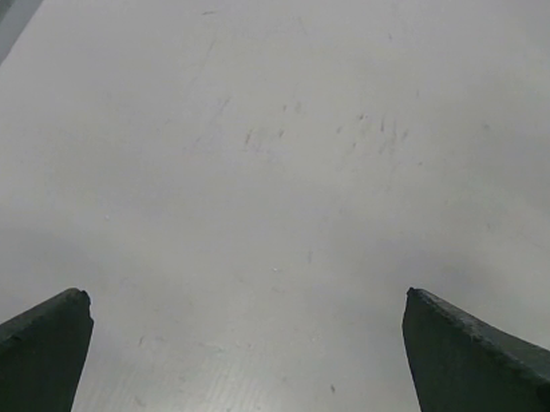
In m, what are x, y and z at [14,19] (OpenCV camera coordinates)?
(-0.181, -0.129, 0.359)

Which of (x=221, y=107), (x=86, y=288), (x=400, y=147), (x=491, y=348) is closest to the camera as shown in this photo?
(x=491, y=348)

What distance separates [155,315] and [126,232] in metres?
0.057

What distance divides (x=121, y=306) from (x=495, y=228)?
0.980 ft

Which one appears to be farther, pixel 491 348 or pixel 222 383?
pixel 222 383

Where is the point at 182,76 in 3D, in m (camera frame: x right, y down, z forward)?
(-0.067, -0.092, 0.378)

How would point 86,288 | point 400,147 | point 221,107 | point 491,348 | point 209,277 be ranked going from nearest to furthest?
1. point 491,348
2. point 86,288
3. point 209,277
4. point 221,107
5. point 400,147

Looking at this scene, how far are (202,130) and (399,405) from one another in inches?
9.38

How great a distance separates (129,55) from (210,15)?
72mm

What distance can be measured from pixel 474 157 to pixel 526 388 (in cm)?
38.7

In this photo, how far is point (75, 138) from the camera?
34.2 centimetres

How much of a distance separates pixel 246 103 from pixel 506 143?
9.02 inches

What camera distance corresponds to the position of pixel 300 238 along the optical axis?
1.226 feet

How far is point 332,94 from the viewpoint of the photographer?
0.415 m

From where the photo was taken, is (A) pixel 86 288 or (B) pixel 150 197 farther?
(B) pixel 150 197

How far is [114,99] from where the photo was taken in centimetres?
35.8

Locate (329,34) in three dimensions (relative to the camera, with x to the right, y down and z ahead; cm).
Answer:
(4.3, -13.7, 42.9)

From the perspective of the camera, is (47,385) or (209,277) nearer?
(47,385)

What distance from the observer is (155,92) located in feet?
1.210

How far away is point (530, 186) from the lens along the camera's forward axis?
454 millimetres

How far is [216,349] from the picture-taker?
334mm

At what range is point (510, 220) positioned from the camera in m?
0.438

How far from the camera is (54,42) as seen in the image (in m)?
0.355
